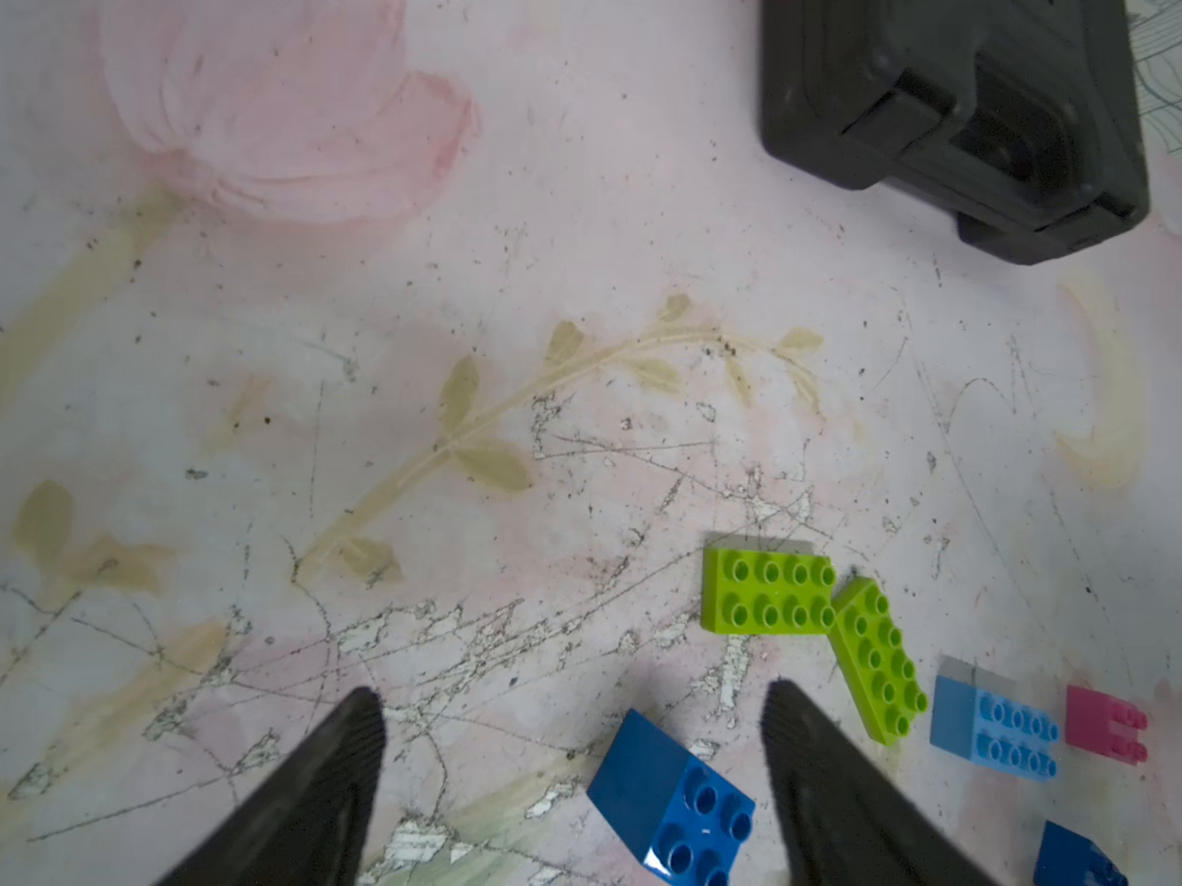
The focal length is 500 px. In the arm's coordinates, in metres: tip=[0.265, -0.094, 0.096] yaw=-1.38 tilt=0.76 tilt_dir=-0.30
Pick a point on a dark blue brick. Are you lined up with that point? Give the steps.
Dark blue brick: pixel (671, 798)
Where the gripper would land, going straight down: (475, 632)
Offset right in the image ≈ 0.054 m
Offset up in the image ≈ -0.044 m
Image right, in the arm's axes = (cos(yaw), sin(yaw)) = (cos(-1.38), sin(-1.38)) = (0.190, -0.982)
Image up, in the arm's axes = (-sin(yaw), cos(yaw)) = (0.982, 0.190)
Move = offset right × image right + offset up × image up = 0.054 × (0.190, -0.982) + (-0.044) × (0.982, 0.190) = (-0.033, -0.061) m
New position = tip + move = (0.265, -0.094) + (-0.033, -0.061) = (0.232, -0.155) m
Distance to move = √((-0.033)² + (-0.061)²) = 0.069 m
Lined up (within 0.02 m)? 0.069 ≥ 0.02, so no
